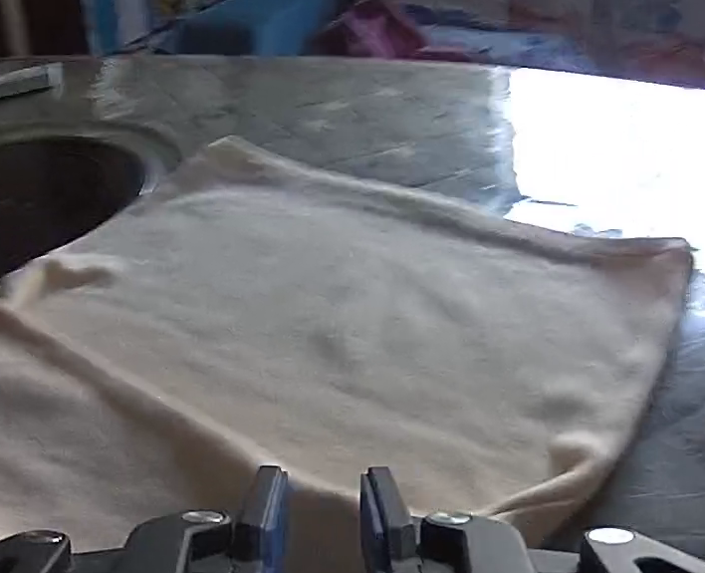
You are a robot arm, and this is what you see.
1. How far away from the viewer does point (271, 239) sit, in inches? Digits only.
14.4
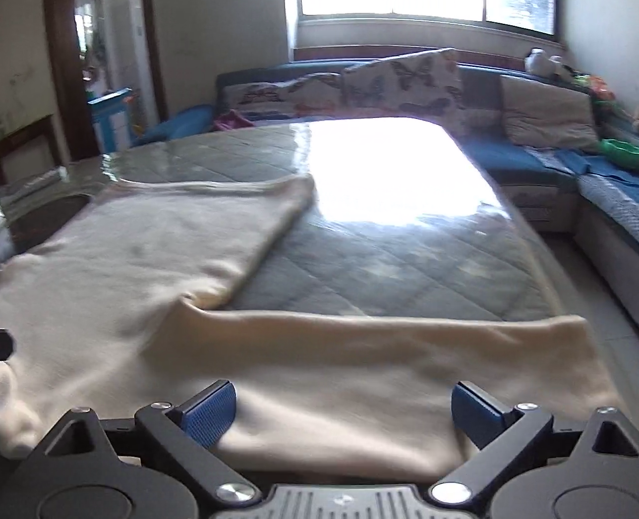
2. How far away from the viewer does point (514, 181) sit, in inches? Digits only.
52.7
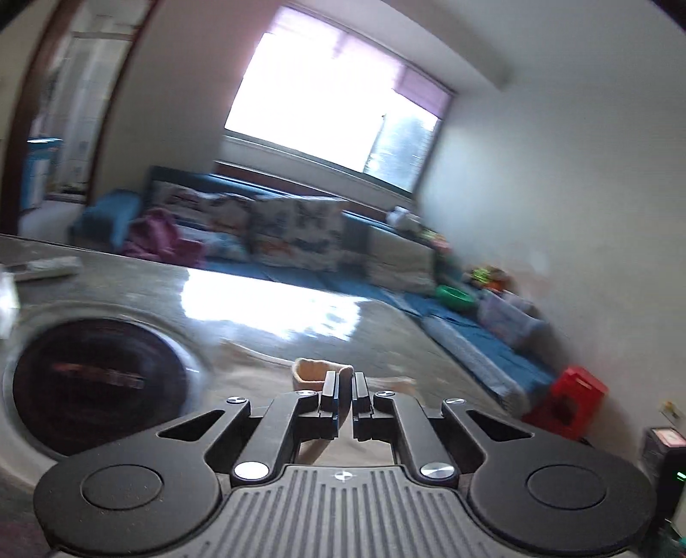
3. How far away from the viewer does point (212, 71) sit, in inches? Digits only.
56.6
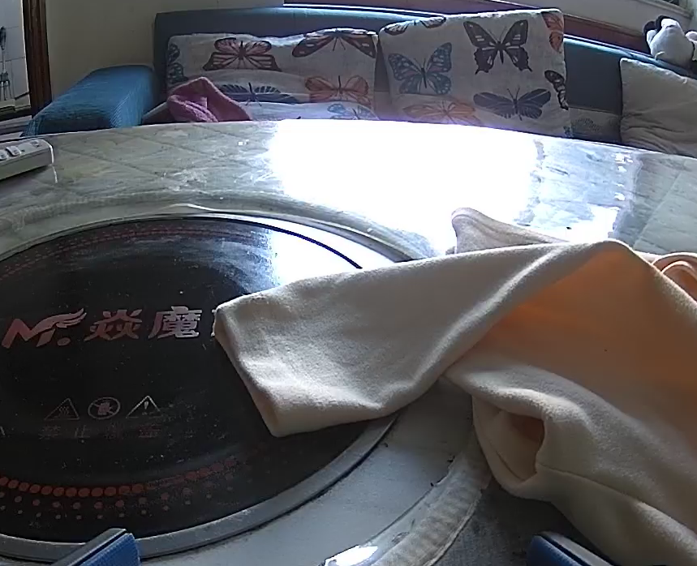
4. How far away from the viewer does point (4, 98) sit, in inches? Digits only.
138.9
